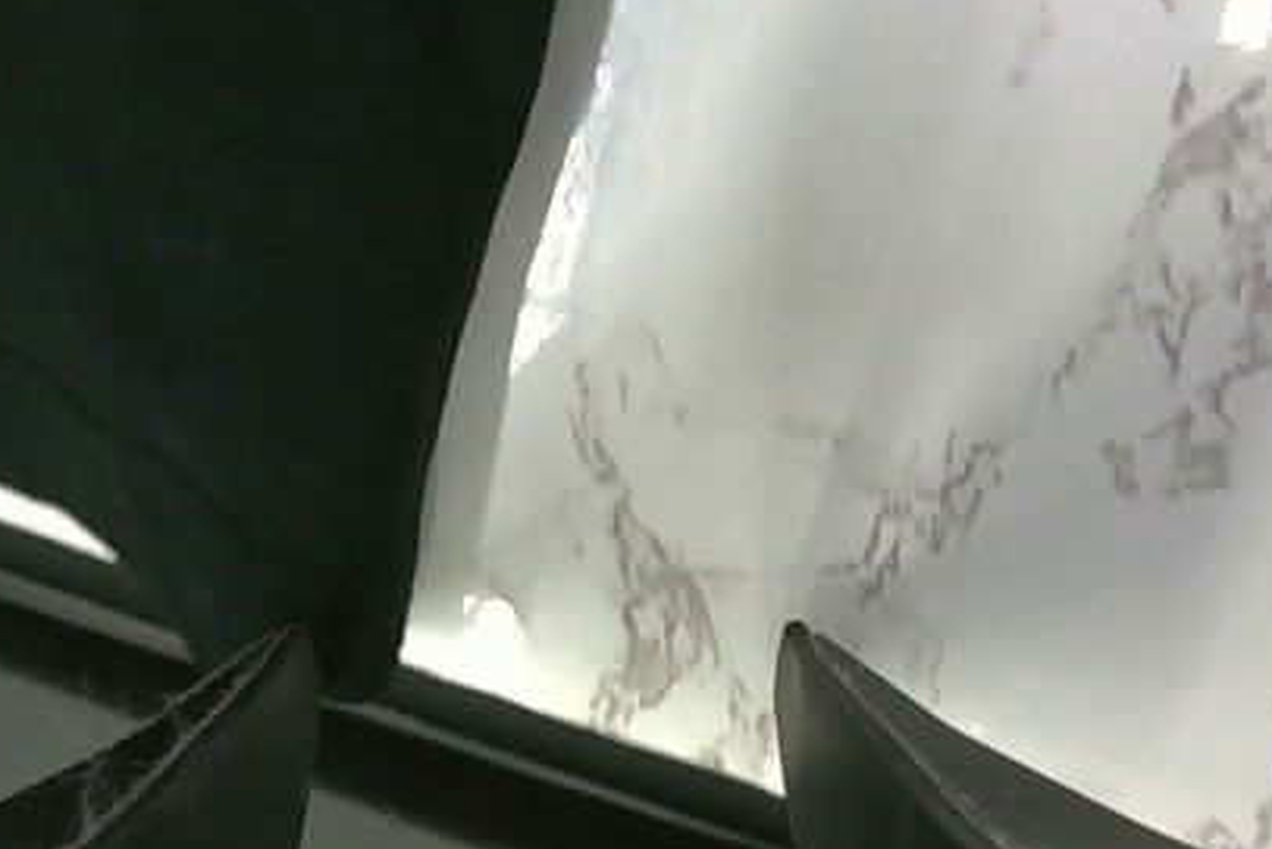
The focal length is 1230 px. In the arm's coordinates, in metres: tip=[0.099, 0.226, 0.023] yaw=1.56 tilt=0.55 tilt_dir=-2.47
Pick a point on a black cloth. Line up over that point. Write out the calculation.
Black cloth: at (45, 104)
Where the gripper would land: (580, 607)
Error right in the image ≈ -0.068 m
Error up in the image ≈ 0.061 m
Image right, in the arm's axes = (cos(yaw), sin(yaw)) = (cos(1.56), sin(1.56)) = (0.011, 1.000)
Image up, in the arm's axes = (-sin(yaw), cos(yaw)) = (-1.000, 0.011)
Move = error right * image right + error up * image up = -0.068 * (0.011, 1.000) + 0.061 * (-1.000, 0.011) = (-0.062, -0.067) m
Goal = tip + move = (0.099, 0.226) + (-0.062, -0.067) = (0.037, 0.159) m
Distance to move = sqrt((-0.062)^2 + (-0.067)^2) = 0.091 m
Lined up to begin with (within 0.02 m)? 0.091 >= 0.02, so no
